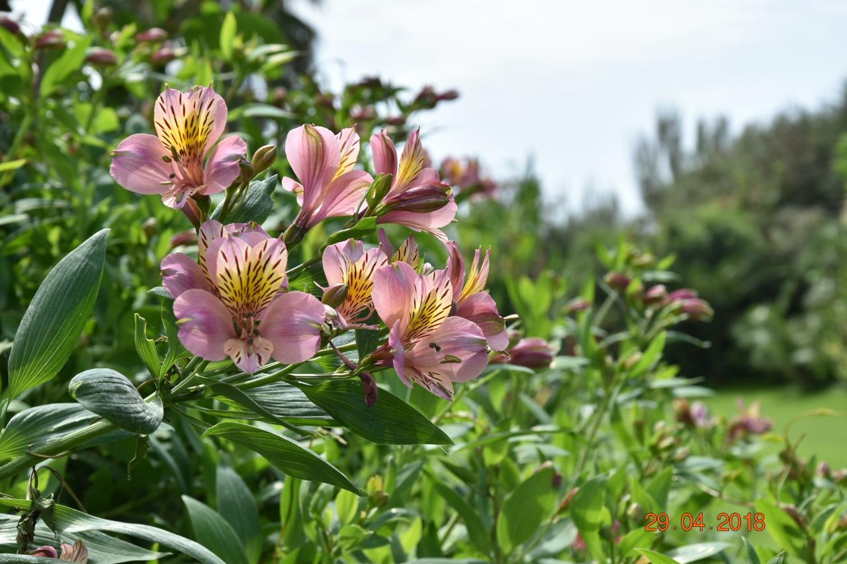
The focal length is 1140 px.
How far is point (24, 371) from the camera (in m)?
0.443
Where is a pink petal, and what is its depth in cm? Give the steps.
Pixel: (312, 159)
Edge pixels: (311, 125), (312, 209)
Apparent size = sqrt((312 - 311)^2 + (209 - 125)^2) = 84 px
True size: about 3.2 cm
Distance = focal length * true size / apparent size = 1140 * 3.2 / 84 = 43.4 cm
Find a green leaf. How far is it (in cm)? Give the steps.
Pixel: (56, 316)
Edge pixels: (14, 395), (103, 229)
Apparent size = sqrt((103 - 14)^2 + (395 - 229)^2) = 188 px
True size: about 7.3 cm
Distance = focal length * true size / apparent size = 1140 * 7.3 / 188 = 44.3 cm
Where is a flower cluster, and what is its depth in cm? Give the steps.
Pixel: (354, 269)
Edge pixels: (117, 151), (517, 354)
Apparent size = sqrt((517 - 117)^2 + (354 - 151)^2) = 449 px
True size: about 16.6 cm
Distance = focal length * true size / apparent size = 1140 * 16.6 / 449 = 42.1 cm
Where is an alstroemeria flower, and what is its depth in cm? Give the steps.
Pixel: (241, 300)
Edge pixels: (170, 254), (309, 358)
Apparent size = sqrt((309 - 170)^2 + (358 - 254)^2) = 174 px
True size: about 6.0 cm
Distance = focal length * true size / apparent size = 1140 * 6.0 / 174 = 39.3 cm
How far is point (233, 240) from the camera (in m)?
0.392
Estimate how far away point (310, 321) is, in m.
0.391
